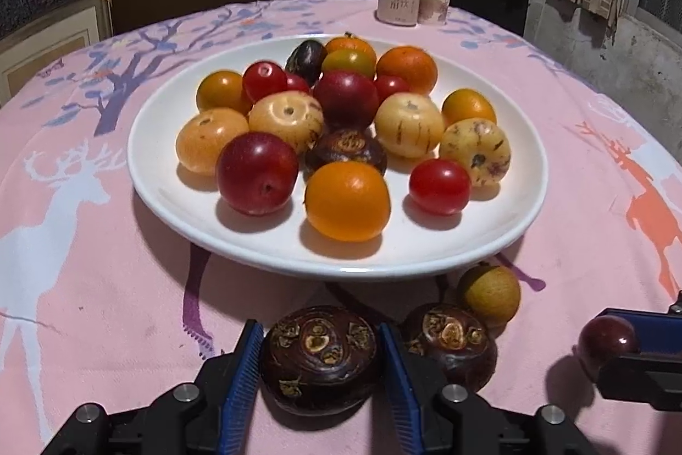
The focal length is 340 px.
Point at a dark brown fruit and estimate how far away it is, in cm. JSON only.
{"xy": [319, 356], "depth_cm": 10.1}
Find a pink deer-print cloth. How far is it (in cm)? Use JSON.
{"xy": [66, 301], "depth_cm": 13.5}
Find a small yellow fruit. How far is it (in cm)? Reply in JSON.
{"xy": [487, 289], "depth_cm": 12.5}
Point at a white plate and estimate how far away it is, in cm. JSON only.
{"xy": [417, 244], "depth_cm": 15.6}
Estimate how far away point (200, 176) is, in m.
0.178
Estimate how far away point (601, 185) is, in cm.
20.0
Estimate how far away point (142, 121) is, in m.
0.177
